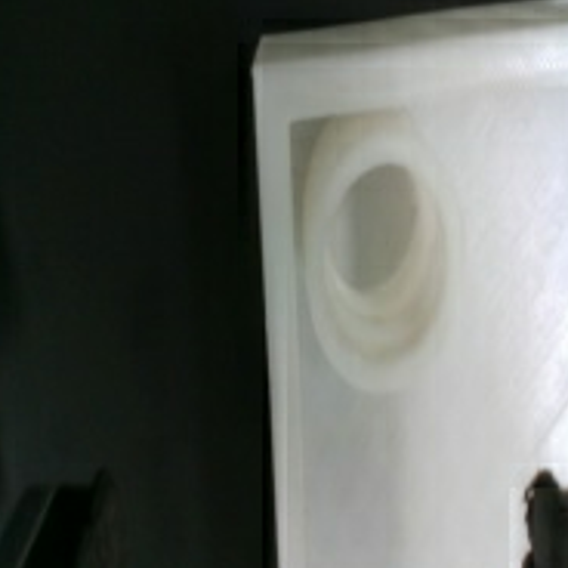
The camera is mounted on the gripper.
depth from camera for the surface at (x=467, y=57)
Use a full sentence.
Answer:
The surface at (x=467, y=57) appears at a camera distance of 12 cm.
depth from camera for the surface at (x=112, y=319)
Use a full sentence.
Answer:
The surface at (x=112, y=319) appears at a camera distance of 14 cm.
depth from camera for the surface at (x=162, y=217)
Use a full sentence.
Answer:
The surface at (x=162, y=217) appears at a camera distance of 13 cm.
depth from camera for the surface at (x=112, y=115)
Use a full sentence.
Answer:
The surface at (x=112, y=115) appears at a camera distance of 12 cm.
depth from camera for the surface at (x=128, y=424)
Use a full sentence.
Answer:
The surface at (x=128, y=424) appears at a camera distance of 14 cm.
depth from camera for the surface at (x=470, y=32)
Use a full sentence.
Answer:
The surface at (x=470, y=32) appears at a camera distance of 12 cm.
